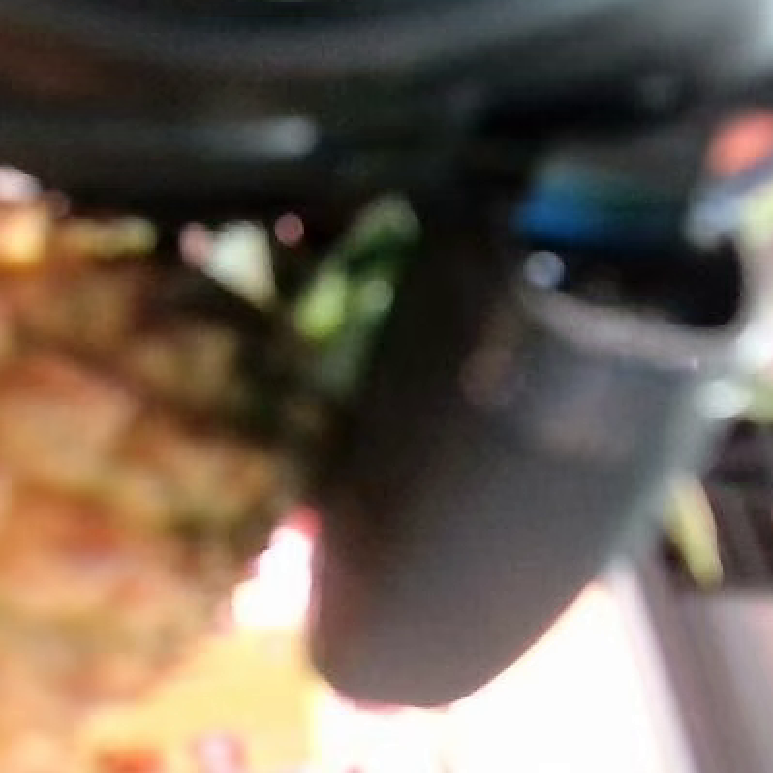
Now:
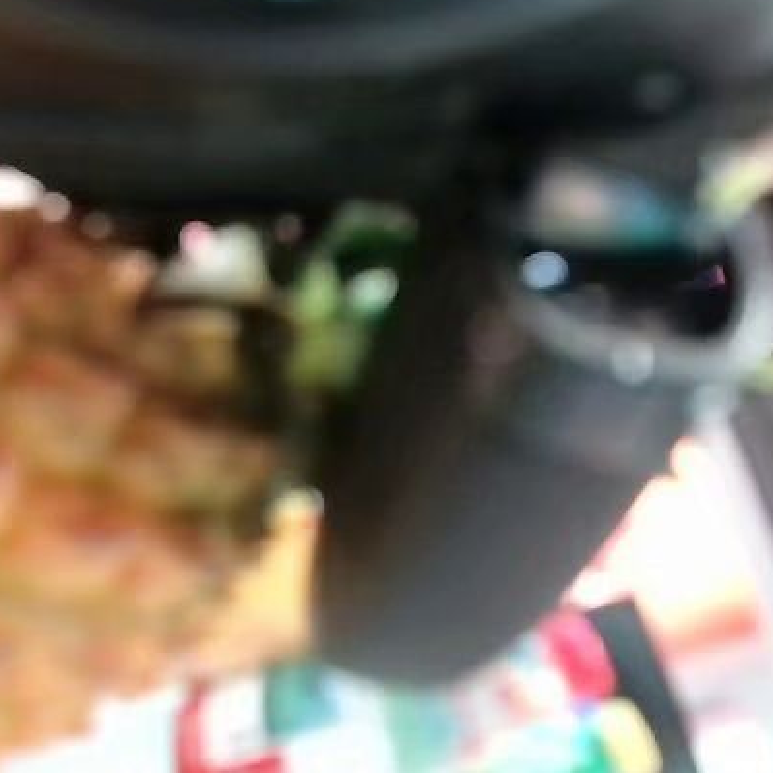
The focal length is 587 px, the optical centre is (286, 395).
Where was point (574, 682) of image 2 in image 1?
out of view
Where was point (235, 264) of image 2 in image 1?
moved
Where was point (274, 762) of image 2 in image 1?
out of view
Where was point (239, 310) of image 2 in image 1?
moved
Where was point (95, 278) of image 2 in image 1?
moved
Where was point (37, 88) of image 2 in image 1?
on the gripper
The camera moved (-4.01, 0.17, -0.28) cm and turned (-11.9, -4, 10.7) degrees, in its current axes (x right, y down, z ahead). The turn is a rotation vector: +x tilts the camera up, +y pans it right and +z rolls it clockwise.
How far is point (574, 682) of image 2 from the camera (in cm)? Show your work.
Match in image 1: out of view, so can't triangulate
Depth by eye ≈ 23.8 cm
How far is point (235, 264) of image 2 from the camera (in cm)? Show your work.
Match in image 1: it moved, so can't triangulate
Depth by eye ≈ 8.3 cm
